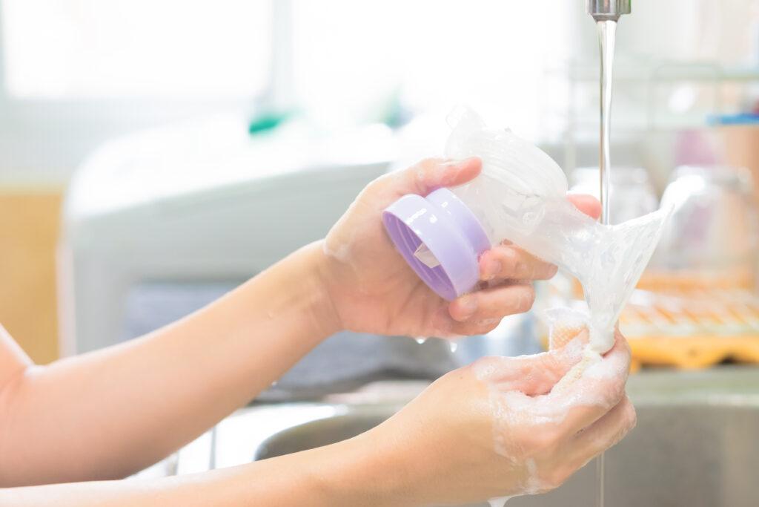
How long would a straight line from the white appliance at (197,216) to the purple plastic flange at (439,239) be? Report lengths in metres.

0.673

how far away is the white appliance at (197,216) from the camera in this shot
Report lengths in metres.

1.432

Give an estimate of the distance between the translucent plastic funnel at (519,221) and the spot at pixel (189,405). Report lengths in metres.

0.261

